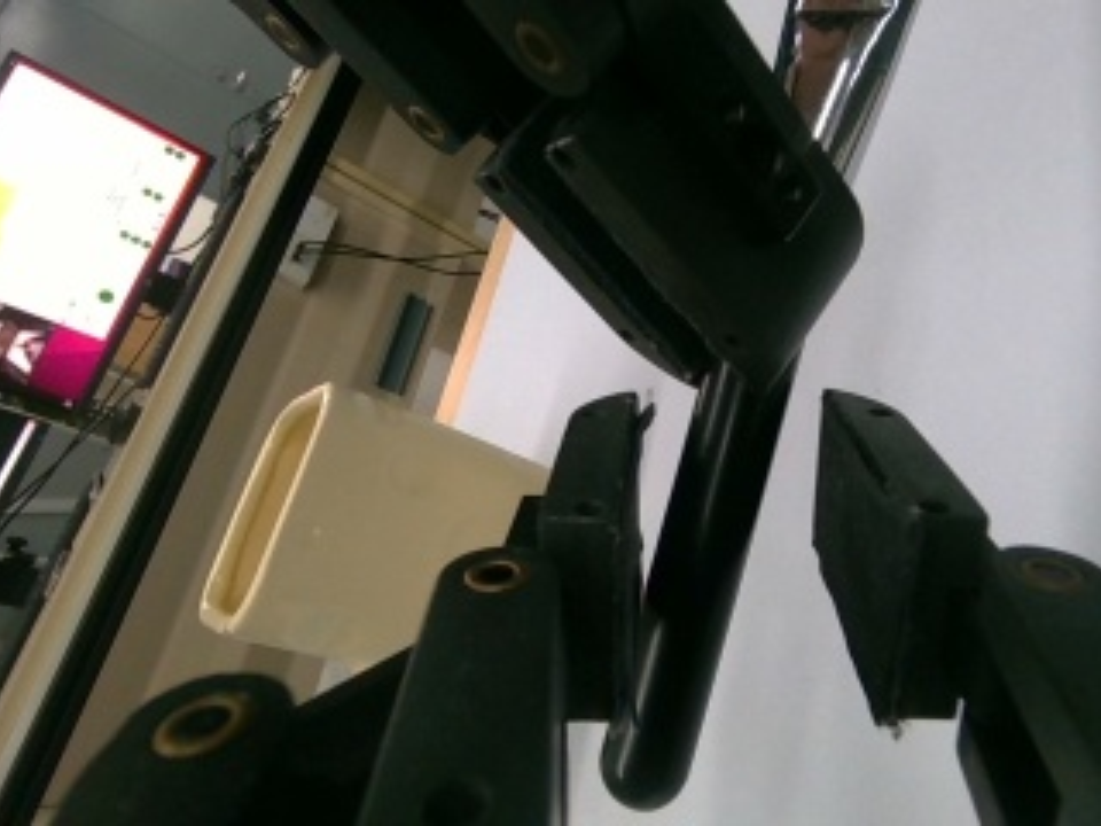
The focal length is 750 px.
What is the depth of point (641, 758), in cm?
9.4
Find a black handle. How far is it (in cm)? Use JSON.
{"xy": [700, 586], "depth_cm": 9.6}
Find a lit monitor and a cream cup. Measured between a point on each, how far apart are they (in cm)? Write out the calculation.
Lit monitor: pixel (46, 225), depth ≈ 144.3 cm
Cream cup: pixel (356, 517), depth ≈ 22.6 cm
Gap across the image ≈ 116.7 cm
Depth gap = 144.3 − 22.6 = 121.7 cm
Total distance = √(gap across the image² + depth gap²) = √(116.7² + 121.7²) = 168.6 cm
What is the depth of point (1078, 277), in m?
0.174
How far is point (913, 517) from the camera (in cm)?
7.0
